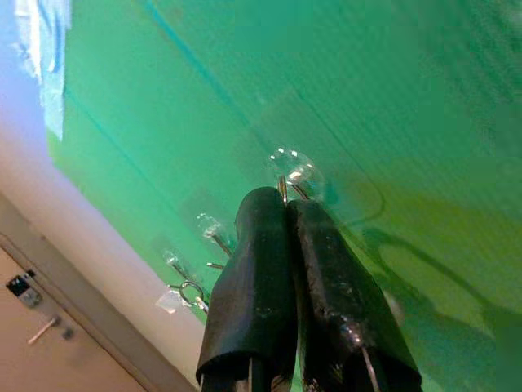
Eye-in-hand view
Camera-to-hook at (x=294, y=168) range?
Its depth is about 12.6 cm.
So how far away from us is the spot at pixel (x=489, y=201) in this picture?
Close to 9.0 cm.
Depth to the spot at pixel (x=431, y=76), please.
The depth is 7.9 cm.
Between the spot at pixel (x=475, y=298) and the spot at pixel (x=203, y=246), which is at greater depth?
I think the spot at pixel (x=203, y=246).
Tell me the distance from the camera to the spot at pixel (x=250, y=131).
I'd say 12.7 cm.
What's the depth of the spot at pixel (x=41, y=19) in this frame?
Depth: 18.0 cm.
